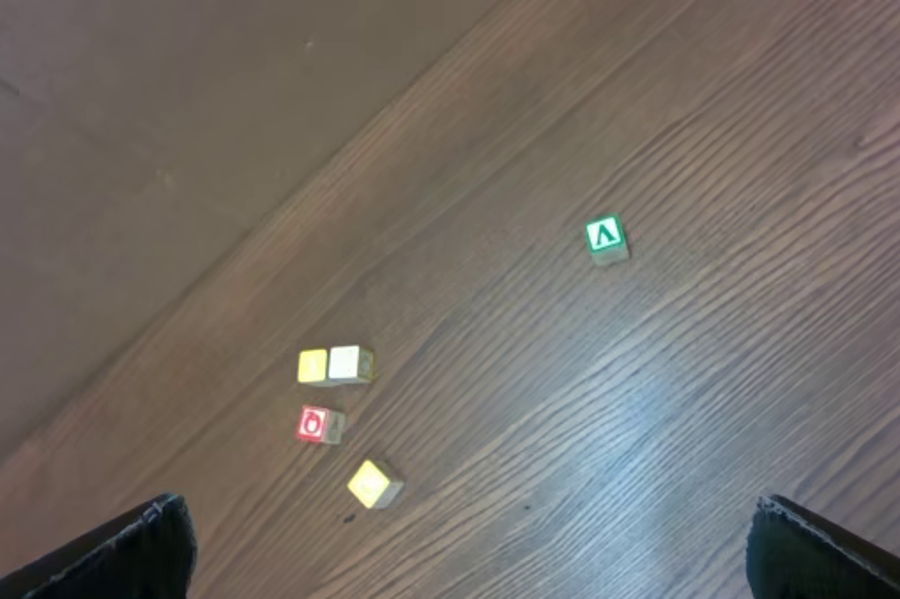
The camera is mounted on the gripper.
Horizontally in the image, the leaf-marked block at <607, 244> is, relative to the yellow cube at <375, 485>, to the right.
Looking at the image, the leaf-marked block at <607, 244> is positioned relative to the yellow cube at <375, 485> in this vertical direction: up.
